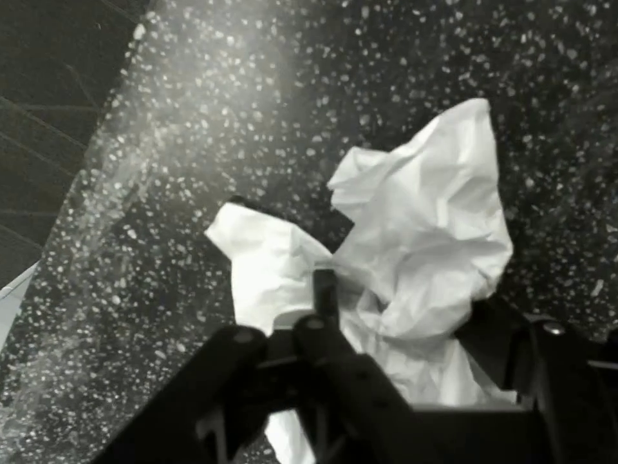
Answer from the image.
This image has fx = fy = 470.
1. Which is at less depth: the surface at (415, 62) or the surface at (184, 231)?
surface at (415, 62)
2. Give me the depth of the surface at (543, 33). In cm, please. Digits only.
12.7
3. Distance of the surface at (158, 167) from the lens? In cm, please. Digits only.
15.1
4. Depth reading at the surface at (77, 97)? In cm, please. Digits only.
101.1
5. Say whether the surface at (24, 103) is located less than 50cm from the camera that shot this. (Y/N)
N
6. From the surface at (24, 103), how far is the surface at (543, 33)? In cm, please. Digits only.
114.8
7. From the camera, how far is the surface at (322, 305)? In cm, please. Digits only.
13.9
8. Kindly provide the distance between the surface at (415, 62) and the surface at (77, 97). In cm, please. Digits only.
105.1
